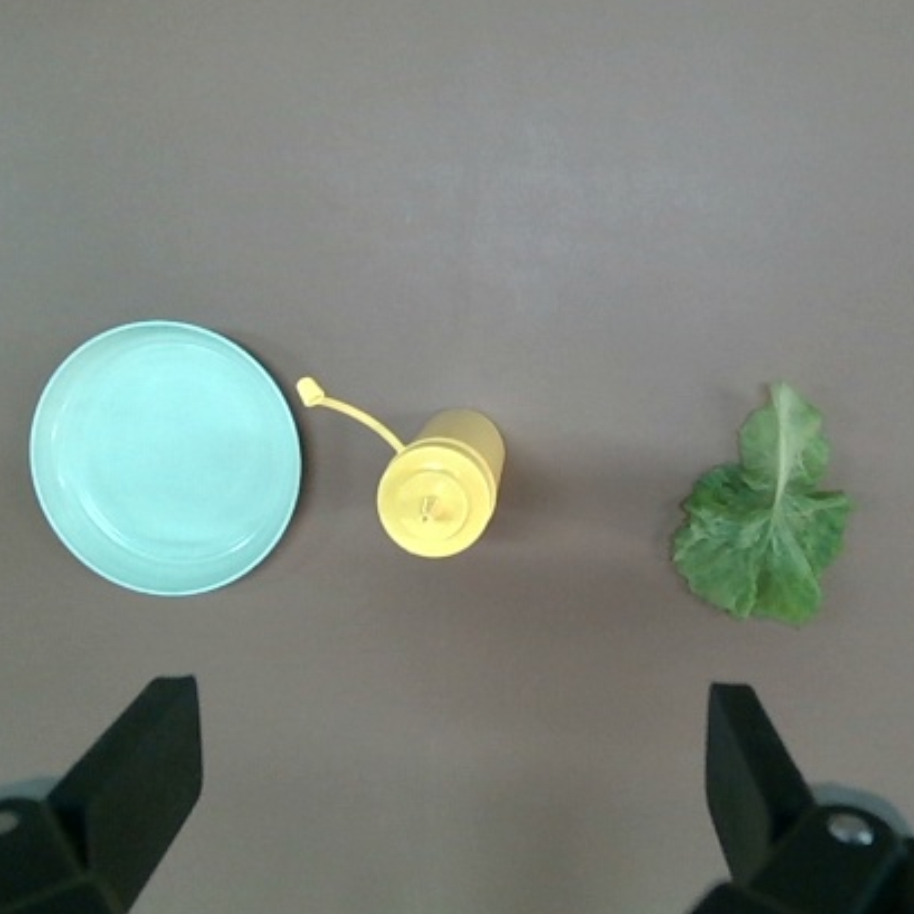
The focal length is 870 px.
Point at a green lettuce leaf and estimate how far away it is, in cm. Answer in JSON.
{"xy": [760, 532], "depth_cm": 60.3}
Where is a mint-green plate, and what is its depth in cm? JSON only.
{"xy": [164, 432], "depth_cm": 63.0}
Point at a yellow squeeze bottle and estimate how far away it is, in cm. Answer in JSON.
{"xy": [436, 492], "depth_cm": 45.4}
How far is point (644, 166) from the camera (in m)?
0.599
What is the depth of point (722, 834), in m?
0.136
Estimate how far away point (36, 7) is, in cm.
61.1
